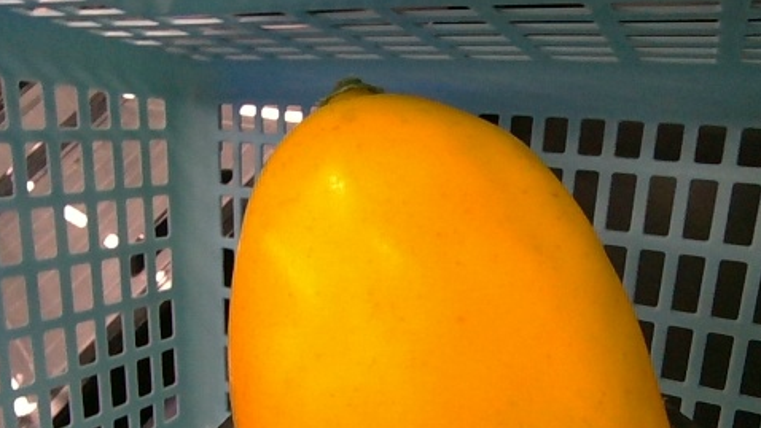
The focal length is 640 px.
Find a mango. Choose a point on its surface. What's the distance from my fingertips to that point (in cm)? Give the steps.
Where the fingertips would meet: pixel (440, 407), depth ≈ 10.0 cm
Mango: pixel (454, 403), depth ≈ 6.5 cm
Ahead = object depth - fingertip depth = 6.5 - 10.0 = -3.5 cm
Right of the fingertips ≈ -0.1 cm
Down from the fingertips ≈ -0.8 cm
Straight-line distance = sqrt(ahead^2 + right^2 + down^2) = sqrt((-3.5)^2 + (-0.1)^2 + (-0.8)^2) = 3.6 cm
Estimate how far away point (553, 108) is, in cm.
23.6
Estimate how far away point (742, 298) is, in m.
0.242
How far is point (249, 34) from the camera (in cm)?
21.6
